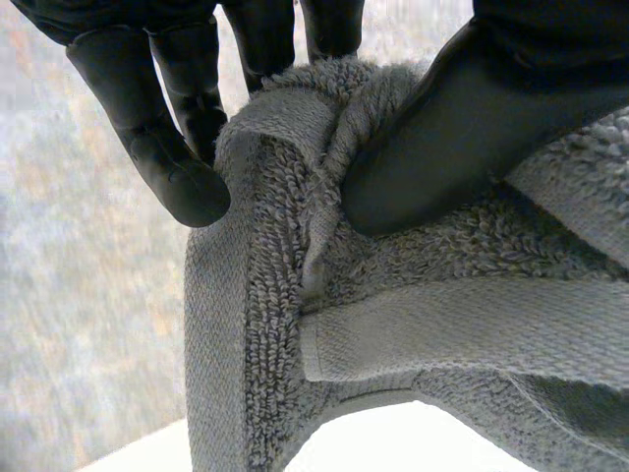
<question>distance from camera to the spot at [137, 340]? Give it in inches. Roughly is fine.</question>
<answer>In camera coordinates, the spot at [137, 340] has a depth of 22 in.</answer>
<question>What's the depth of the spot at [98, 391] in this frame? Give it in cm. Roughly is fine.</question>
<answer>The range from the camera to the spot at [98, 391] is 56 cm.</answer>
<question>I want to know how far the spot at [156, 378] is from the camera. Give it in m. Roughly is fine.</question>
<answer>The estimated depth of the spot at [156, 378] from the camera is 0.58 m.</answer>
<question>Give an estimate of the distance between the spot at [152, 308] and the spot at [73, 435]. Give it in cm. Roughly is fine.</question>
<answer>A string stretched from the spot at [152, 308] to the spot at [73, 435] would measure 21 cm.</answer>
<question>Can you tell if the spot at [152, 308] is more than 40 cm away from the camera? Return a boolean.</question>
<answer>true</answer>
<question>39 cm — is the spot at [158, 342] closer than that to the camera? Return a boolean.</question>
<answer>false</answer>
